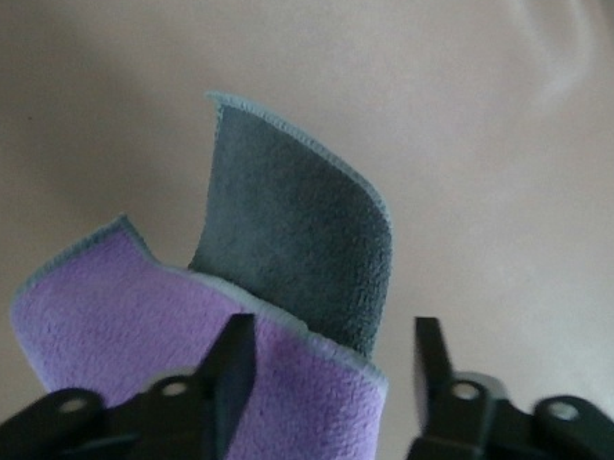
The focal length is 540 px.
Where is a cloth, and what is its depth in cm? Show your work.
Pixel: (298, 232)
Endpoints: (255, 294), (328, 152)
Size in the image = √((328 - 255)² + (294 - 152)²) = 160 px
True size ≈ 6.5 cm
Depth = focal length · true size / size in the image = 540 · 6.5 / 160 = 21.9 cm
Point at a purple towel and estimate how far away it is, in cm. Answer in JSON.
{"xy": [107, 318], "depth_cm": 20.6}
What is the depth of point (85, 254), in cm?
23.0
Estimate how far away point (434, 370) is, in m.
0.128
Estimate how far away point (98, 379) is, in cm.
19.5
